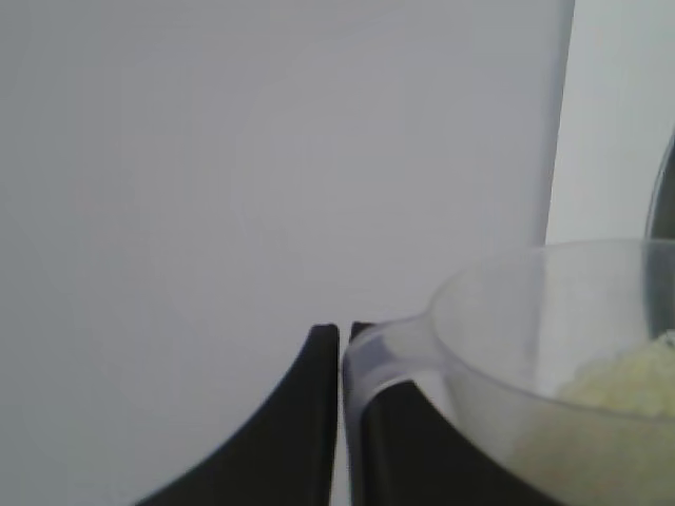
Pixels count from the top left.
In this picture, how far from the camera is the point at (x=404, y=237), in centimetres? 43.9 centimetres
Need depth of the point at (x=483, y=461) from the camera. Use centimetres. 7.0 centimetres
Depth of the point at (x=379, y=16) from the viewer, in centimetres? 47.6 centimetres
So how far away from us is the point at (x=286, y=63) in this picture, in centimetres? 44.8 centimetres
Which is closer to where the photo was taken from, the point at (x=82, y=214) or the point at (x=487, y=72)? the point at (x=82, y=214)
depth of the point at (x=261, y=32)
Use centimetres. 44.7 centimetres
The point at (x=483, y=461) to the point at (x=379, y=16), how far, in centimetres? 46.3 centimetres
